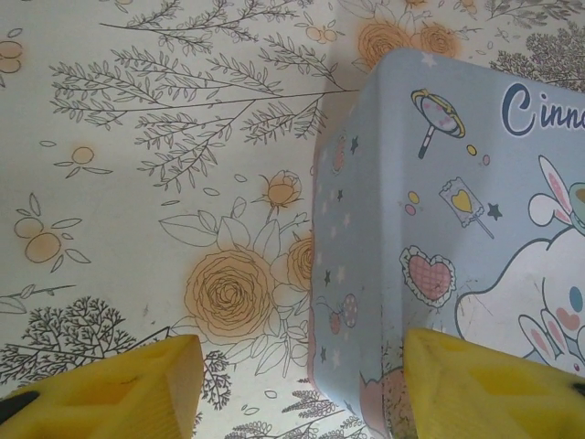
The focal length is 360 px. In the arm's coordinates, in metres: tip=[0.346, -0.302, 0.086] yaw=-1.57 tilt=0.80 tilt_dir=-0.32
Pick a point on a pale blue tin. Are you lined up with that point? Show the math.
Pale blue tin: pixel (439, 210)
Spot straight below the gripper: (255, 342)
Error right in the picture: about 0.042 m
Error up in the picture: about 0.040 m
Picture right, in the arm's axes = (cos(yaw), sin(yaw)) = (cos(-1.57), sin(-1.57)) = (0.001, -1.000)
Picture up, in the arm's axes = (-sin(yaw), cos(yaw)) = (1.000, 0.001)
Move = error right * picture right + error up * picture up = 0.042 * (0.001, -1.000) + 0.040 * (1.000, 0.001) = (0.040, -0.042) m
Target = tip + move = (0.346, -0.302) + (0.040, -0.042) = (0.386, -0.344) m
Distance to move = sqrt(0.040^2 + (-0.042)^2) = 0.058 m
Lined up (within 0.02 m)? 0.058 >= 0.02, so no
